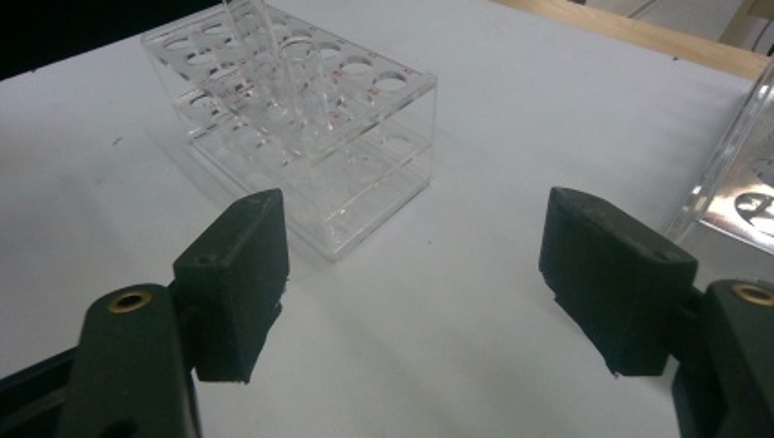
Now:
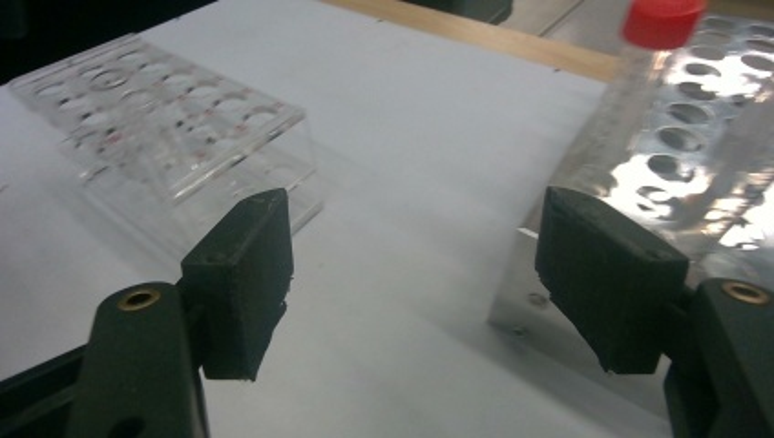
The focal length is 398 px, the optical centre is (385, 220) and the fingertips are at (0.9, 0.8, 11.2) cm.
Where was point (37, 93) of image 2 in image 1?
[165, 47]
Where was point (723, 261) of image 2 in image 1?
out of view
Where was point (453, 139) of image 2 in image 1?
[564, 125]
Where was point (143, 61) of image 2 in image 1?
[262, 21]
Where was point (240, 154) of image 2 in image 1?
[371, 120]
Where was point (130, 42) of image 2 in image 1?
[248, 2]
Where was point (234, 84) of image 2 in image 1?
[358, 48]
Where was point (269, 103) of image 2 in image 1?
[397, 68]
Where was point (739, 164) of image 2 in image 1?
out of view
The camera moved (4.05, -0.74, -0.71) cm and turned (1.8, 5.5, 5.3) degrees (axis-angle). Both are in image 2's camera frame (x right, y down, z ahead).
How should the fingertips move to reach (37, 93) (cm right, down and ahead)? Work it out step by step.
Match in image 1: (165, 47)
Lens distortion: small
Corrected for the turn = (165, 47) rotated by (-1.8, -5.5, -5.3) degrees = (100, 75)
Disparity in x = 100 - 37 = 63 px
Pixels from centre = 100 - 385 = -285 px
Depth = (focal length * move right - pixels from centre * move ahead) / disparity = (398 * 4.05 - (-285) * (-0.71)) / 63 = (1611.9 - 202.35) / 63 = 1409.55 / 63 = 22.4 cm
Right of the camera ≈ -19.8 cm
Down from the camera ≈ -7.2 cm
From the fingertips = (right, down, depth) - fingertips = (-19.8, -7.2, 22.4) - (0.9, 0.8, 11.2) = (-20.7, -8.0, 11.2) cm
If I closed now, would that point be between the fingertips? no
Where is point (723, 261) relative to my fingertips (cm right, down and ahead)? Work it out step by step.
Match in image 1: out of view, so can't triangulate
Estimated depth ≈ 13.2 cm
Right of the camera ≈ 11.4 cm
Down from the camera ≈ 1.4 cm
From the fingertips = (right, down, depth) - fingertips = (11.4, 1.4, 13.2) - (0.9, 0.8, 11.2) = (10.5, 0.6, 2.0) cm
If I closed now, would that point be between the fingertips? no
